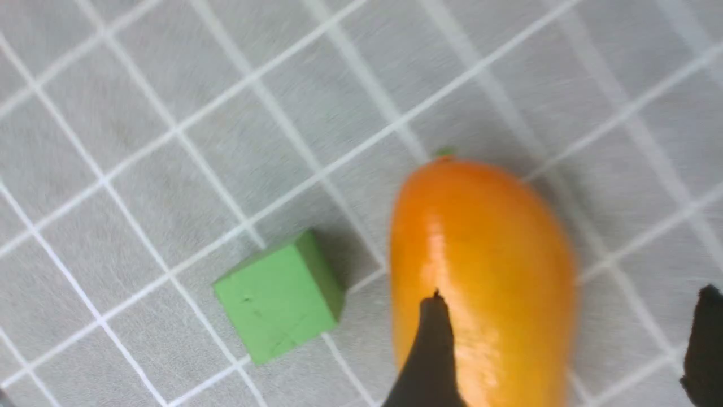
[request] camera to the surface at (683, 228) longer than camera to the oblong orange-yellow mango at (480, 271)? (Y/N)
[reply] Y.
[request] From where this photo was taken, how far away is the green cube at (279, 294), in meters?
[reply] 0.182 meters from the camera.
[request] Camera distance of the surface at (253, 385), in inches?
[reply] Maybe 8.8 inches.
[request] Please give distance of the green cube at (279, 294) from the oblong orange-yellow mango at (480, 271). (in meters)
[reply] 0.071 meters
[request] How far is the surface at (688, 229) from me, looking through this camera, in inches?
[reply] 8.4 inches, roughly.
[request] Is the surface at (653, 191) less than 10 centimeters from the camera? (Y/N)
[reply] N.
